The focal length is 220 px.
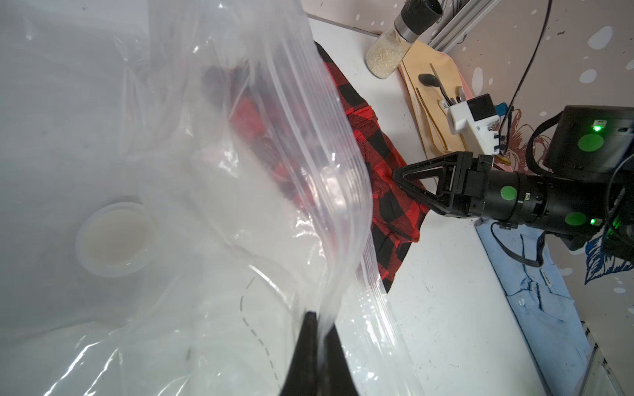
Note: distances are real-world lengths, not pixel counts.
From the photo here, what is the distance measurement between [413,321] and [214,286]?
24.7 cm

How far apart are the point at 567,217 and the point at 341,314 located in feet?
0.791

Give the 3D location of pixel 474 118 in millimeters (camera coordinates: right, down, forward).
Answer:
(193, -85, 270)

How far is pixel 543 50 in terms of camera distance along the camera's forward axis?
48.8cm

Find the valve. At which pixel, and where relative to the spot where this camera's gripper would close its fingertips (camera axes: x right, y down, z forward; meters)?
[115, 240], offset (-0.161, -0.016, 0.083)

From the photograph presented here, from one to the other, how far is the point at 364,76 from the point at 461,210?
0.300 metres

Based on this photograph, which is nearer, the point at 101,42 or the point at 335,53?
the point at 101,42

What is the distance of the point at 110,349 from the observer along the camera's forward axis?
15.8 centimetres

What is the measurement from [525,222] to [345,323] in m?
0.216

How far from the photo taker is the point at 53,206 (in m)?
0.169

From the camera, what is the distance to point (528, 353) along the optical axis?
1.220ft

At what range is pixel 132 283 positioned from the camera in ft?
0.571

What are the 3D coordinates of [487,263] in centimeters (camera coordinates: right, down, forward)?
(31.6, 12.0, 40.7)

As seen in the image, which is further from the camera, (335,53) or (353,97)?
(335,53)

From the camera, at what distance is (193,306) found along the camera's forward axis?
18.6 cm

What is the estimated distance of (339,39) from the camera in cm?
43.3

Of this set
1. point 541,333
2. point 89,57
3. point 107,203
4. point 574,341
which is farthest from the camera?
point 574,341

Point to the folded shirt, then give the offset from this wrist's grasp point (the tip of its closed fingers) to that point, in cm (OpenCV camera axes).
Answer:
(387, 210), offset (9.3, -3.1, 19.2)

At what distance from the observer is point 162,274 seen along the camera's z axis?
0.184 m

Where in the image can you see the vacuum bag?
[240,164]
